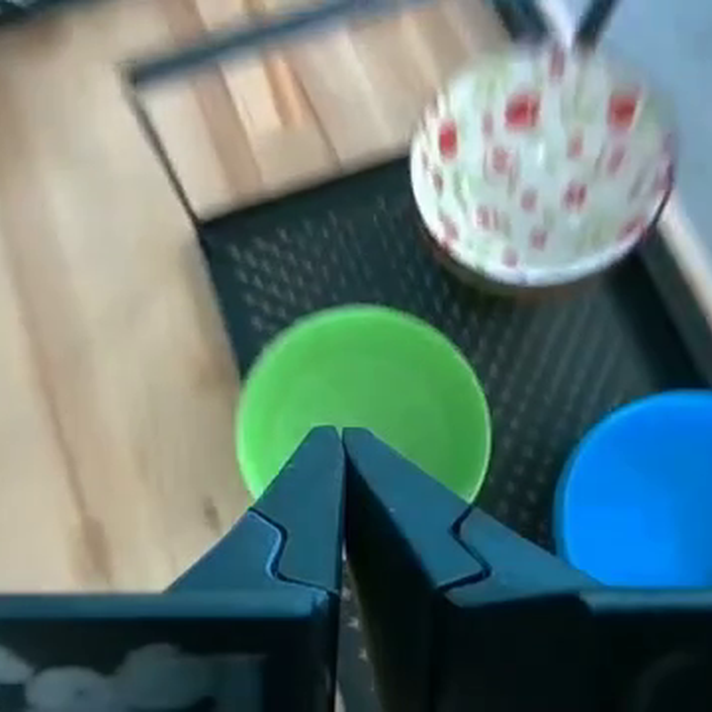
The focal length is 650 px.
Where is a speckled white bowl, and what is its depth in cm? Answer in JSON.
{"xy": [542, 149], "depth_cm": 34.8}
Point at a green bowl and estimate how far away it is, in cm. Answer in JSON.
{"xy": [358, 368], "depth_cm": 35.1}
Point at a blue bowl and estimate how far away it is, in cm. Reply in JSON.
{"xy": [697, 501], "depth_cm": 31.5}
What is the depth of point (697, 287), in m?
0.35
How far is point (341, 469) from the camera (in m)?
0.09
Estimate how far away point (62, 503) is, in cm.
36.5
